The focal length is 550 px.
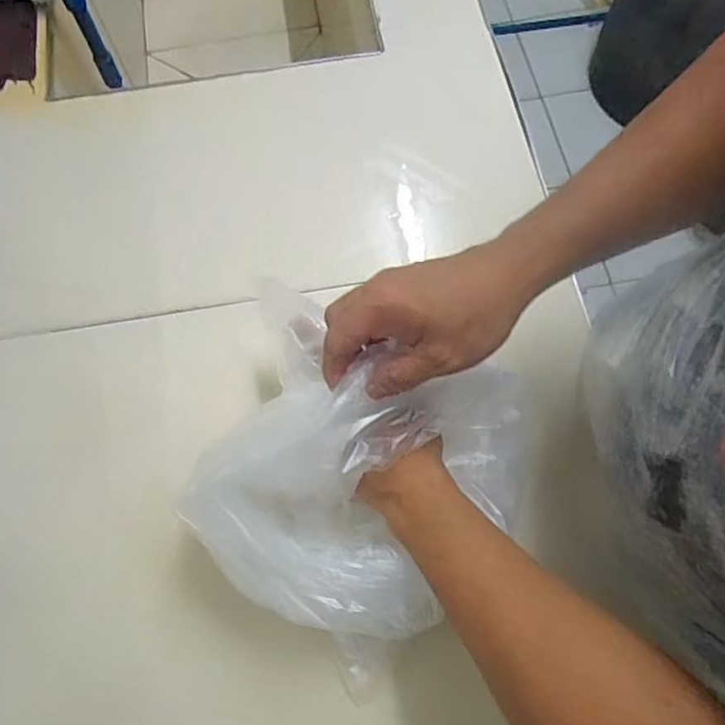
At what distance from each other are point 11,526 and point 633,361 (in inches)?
21.14

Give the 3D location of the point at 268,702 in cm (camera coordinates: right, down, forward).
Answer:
(-8.9, 31.7, 51.3)

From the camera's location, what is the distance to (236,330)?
1.742 feet

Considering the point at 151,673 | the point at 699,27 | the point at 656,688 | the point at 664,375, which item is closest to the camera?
the point at 656,688

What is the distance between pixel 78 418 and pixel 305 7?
1115mm

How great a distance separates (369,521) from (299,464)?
106 mm

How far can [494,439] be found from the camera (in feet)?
1.556

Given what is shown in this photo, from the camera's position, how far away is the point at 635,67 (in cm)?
179.1

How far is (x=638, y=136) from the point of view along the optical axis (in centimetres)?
32.5

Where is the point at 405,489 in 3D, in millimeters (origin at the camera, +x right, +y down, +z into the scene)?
(28, 86, 379)

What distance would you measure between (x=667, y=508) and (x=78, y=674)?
48.8 cm

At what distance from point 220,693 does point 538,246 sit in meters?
0.475

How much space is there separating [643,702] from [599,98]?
204.0 cm

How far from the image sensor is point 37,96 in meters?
0.626

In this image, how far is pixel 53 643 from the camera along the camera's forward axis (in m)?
0.480

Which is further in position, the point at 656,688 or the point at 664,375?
the point at 664,375

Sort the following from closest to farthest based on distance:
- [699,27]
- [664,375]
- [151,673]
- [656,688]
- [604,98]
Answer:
1. [656,688]
2. [664,375]
3. [151,673]
4. [699,27]
5. [604,98]

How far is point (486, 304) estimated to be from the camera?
33.0 centimetres

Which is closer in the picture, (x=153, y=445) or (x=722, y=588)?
(x=722, y=588)

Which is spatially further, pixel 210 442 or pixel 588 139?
pixel 588 139

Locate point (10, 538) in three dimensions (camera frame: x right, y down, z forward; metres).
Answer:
(-0.327, 0.164, 0.495)

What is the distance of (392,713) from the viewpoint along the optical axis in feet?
1.720

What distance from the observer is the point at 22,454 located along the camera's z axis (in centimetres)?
51.2
